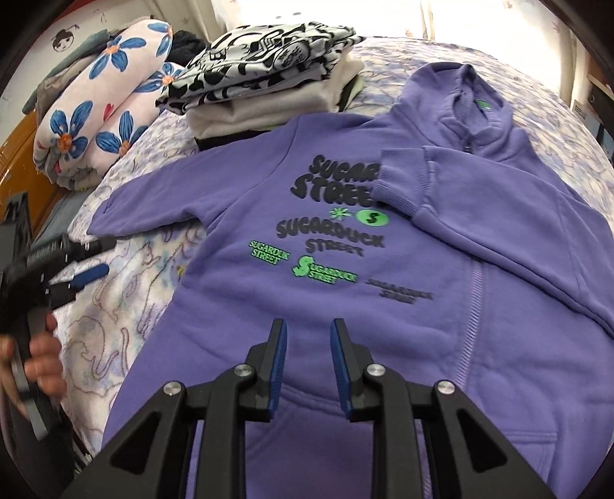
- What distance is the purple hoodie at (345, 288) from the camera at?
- 0.166 metres
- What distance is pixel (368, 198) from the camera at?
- 0.210 metres
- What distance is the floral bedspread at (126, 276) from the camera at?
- 0.234 metres
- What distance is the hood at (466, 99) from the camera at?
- 0.251 metres
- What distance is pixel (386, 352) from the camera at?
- 0.137 metres
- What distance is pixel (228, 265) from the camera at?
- 0.189 metres
